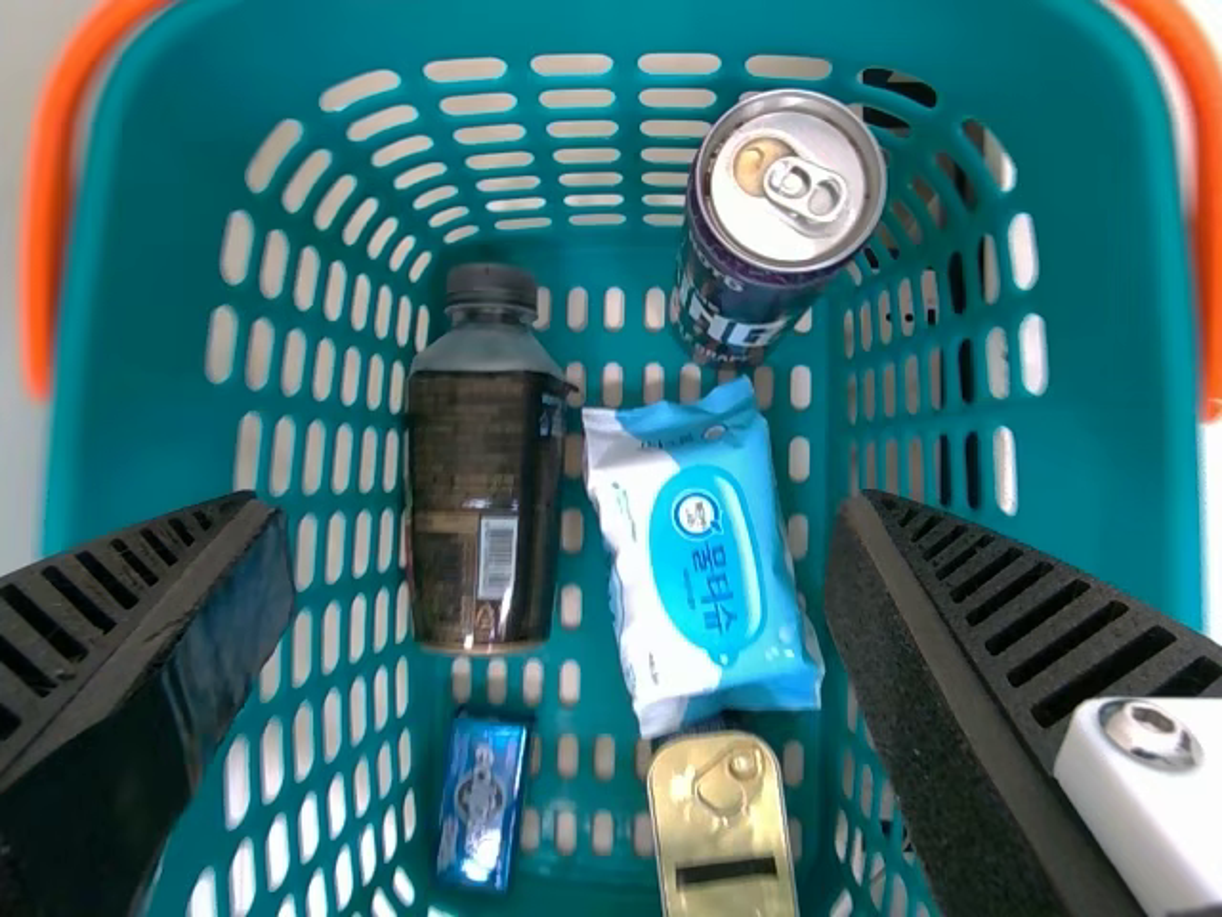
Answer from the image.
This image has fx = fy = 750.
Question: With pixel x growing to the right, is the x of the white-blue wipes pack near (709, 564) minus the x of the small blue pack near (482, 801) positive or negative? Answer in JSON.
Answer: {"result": "positive"}

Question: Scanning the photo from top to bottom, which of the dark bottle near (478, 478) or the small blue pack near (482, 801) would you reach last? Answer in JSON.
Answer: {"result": "the small blue pack"}

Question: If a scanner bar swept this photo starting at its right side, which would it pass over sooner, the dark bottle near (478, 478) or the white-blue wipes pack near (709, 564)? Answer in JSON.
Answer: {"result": "the white-blue wipes pack"}

